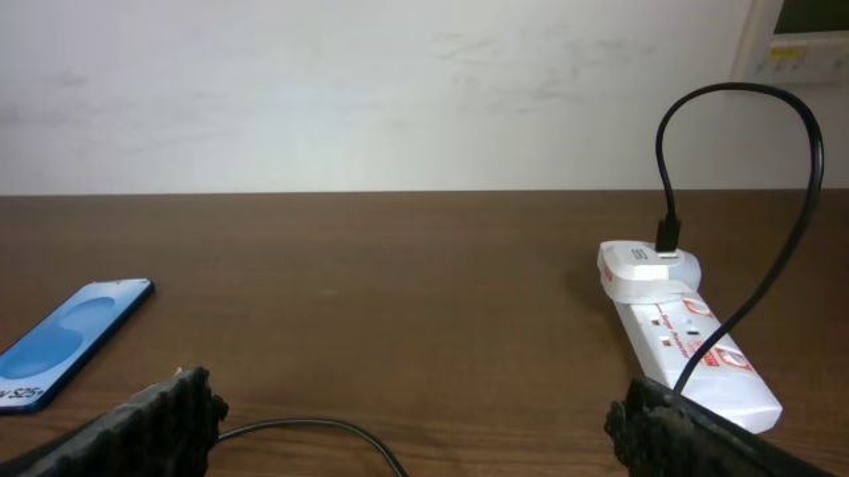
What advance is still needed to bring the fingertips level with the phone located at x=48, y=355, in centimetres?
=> ~20.3 cm.
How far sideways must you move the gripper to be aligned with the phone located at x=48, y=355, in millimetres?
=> 306 mm left.
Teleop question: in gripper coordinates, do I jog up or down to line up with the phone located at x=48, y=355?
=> Down.
